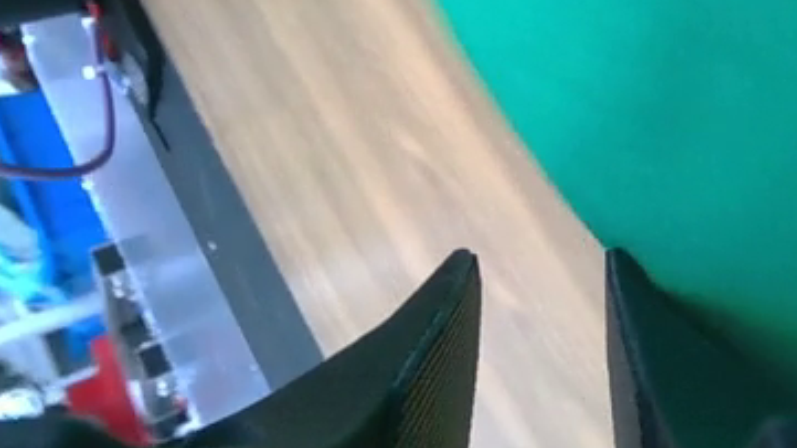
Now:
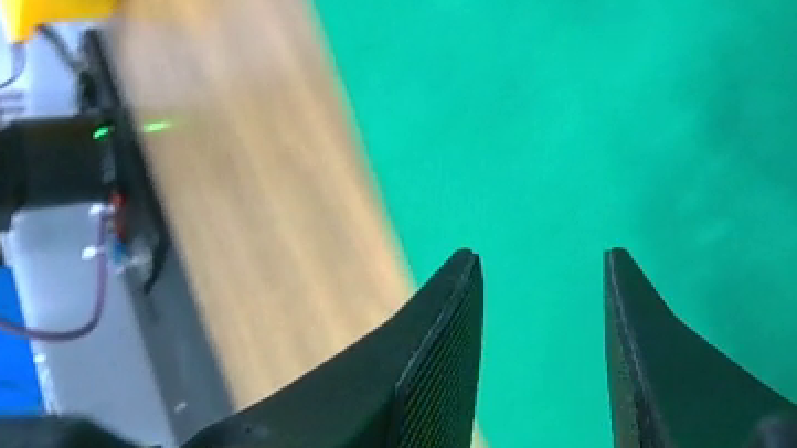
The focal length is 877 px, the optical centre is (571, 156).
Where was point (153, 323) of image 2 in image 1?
[167, 150]
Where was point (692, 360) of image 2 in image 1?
on the gripper
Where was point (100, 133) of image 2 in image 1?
out of view
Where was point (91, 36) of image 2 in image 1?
out of view
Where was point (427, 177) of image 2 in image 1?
out of view
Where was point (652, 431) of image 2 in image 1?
on the gripper
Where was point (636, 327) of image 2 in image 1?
on the gripper
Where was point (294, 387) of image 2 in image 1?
on the gripper
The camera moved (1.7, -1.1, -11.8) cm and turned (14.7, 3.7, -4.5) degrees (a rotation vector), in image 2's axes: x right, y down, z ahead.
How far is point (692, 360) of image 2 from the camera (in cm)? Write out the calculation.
Match in image 1: it moves with the camera, so can't triangulate
Depth: about 9.6 cm
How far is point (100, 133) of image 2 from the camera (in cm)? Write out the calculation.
Match in image 1: out of view, so can't triangulate
Depth: about 57.7 cm
